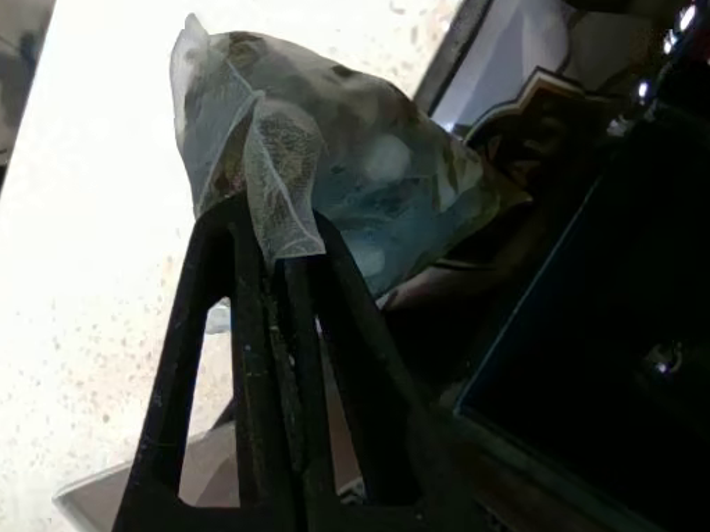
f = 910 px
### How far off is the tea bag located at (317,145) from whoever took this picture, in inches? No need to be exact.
It's about 5 inches away.

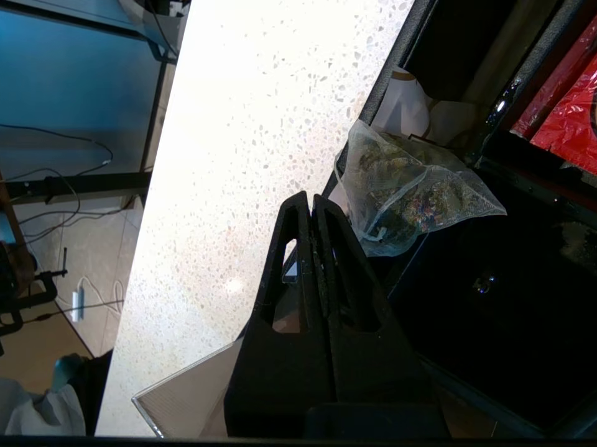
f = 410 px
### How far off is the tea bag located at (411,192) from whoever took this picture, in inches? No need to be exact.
It's about 5 inches away.

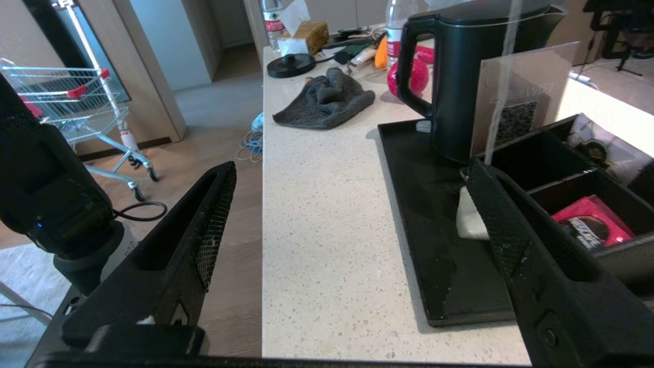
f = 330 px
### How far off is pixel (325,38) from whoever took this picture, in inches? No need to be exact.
It's about 40 inches away.

